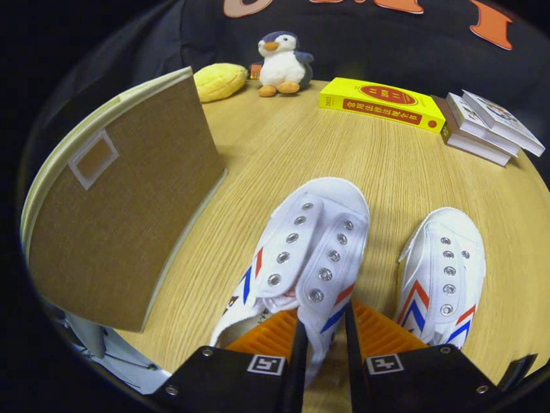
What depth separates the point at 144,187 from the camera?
172 millimetres

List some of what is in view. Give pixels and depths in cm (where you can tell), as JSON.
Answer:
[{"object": "yellow plush", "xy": [220, 82], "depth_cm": 45.8}, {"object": "wooden table", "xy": [320, 148], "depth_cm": 30.8}, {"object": "yellow book", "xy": [381, 103], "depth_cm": 33.9}, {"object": "penguin toy", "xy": [284, 63], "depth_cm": 41.6}, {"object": "storage box", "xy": [121, 208]}]

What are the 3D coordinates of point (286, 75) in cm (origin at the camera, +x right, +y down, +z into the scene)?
(0.3, -36.7, 43.4)

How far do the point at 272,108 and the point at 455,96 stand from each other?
48.9 cm

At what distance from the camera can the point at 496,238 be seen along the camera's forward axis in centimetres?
15.4

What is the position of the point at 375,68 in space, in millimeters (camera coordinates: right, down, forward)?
(276, -514, 483)

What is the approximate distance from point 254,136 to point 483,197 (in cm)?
39.1

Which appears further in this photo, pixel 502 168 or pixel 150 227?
pixel 502 168

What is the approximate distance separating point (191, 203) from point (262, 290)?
0.557 feet

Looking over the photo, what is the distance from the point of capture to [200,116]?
0.675 feet

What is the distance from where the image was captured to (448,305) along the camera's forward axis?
85 mm

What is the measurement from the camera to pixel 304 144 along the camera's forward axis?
1.050ft

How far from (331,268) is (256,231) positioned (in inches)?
4.55

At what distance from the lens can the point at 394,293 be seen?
15.3 cm

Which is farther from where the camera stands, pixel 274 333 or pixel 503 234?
pixel 503 234

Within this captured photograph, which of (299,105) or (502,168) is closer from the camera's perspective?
(502,168)

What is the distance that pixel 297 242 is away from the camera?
0.13 metres

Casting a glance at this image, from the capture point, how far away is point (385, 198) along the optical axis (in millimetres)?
226
